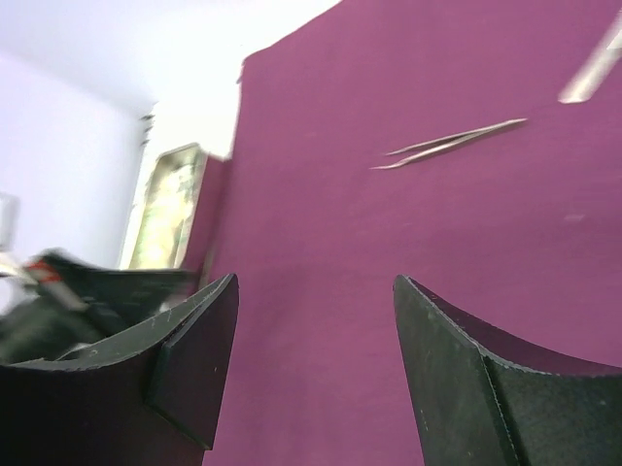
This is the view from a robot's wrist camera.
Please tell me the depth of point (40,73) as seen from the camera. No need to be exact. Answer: 68 cm
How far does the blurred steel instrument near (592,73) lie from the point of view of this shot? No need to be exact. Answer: 25 cm
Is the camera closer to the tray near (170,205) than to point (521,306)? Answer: no
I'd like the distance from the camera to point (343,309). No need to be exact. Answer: 34 cm
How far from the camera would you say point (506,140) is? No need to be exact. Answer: 28 cm
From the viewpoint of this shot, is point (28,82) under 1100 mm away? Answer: yes
